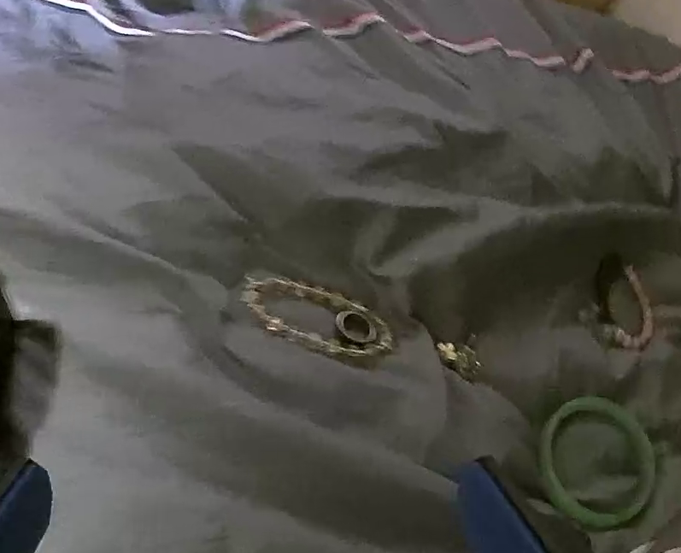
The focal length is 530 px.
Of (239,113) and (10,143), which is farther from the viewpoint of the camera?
(239,113)

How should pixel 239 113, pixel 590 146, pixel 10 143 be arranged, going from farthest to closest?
pixel 590 146, pixel 239 113, pixel 10 143

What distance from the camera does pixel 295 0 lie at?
0.49 metres

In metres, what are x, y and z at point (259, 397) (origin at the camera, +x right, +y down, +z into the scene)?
(-0.035, 0.053, 0.226)

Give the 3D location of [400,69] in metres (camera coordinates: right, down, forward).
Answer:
(0.053, -0.171, 0.413)

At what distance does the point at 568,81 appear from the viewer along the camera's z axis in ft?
1.60

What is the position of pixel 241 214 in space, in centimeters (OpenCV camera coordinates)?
(-5.5, -3.6, 29.3)

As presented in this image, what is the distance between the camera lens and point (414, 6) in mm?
494

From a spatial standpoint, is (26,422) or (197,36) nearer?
(26,422)

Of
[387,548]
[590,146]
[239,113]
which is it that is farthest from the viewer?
[590,146]

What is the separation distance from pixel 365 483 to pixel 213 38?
0.39 metres

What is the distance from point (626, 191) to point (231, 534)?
39.0 centimetres

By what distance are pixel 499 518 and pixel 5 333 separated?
0.22m

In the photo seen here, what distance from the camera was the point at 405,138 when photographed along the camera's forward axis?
1.148ft

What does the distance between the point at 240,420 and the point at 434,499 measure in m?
0.09

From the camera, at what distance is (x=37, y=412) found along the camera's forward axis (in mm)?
200

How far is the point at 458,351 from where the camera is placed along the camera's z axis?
278mm

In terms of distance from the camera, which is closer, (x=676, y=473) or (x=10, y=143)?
(x=676, y=473)

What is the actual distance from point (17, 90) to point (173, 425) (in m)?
0.28

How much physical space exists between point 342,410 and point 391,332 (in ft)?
0.18

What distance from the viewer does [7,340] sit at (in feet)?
0.69

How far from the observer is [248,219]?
293mm

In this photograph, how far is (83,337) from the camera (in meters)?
0.23
